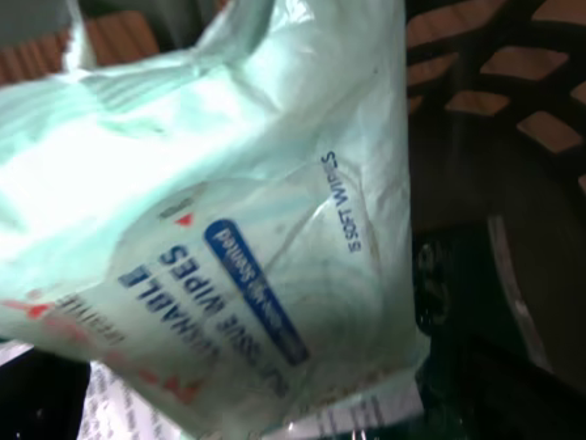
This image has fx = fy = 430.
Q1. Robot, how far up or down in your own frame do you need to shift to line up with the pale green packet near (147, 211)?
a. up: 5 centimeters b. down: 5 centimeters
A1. a

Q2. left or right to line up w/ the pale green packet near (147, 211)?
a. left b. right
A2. a

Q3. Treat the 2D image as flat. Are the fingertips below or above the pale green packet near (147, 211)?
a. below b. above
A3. a

